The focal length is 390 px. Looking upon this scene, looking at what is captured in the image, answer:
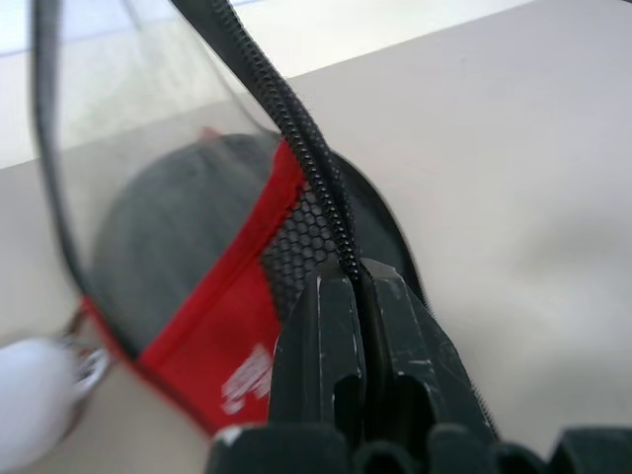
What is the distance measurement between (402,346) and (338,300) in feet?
0.04

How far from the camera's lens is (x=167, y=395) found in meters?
0.17

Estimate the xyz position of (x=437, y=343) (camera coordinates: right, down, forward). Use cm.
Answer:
(2.0, 1.8, 6.5)

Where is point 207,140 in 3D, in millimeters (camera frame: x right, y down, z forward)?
(-77, -70, 276)

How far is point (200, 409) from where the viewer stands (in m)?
0.16

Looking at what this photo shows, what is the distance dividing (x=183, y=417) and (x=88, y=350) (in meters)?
0.06

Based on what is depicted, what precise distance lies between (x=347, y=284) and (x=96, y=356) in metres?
0.16

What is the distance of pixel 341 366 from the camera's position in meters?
0.06

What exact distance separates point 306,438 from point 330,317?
2.0 cm

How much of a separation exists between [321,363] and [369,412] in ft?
0.04

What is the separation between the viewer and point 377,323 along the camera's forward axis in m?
0.07

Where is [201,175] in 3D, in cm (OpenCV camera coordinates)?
(-7.5, -4.2, 25.8)

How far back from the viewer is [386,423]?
0.209 feet

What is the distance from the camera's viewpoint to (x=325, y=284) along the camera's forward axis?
0.239ft

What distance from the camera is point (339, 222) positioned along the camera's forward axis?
0.08 m

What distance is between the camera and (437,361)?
6.2 cm

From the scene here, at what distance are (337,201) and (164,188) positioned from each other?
19.6cm

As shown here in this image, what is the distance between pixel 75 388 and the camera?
167 mm
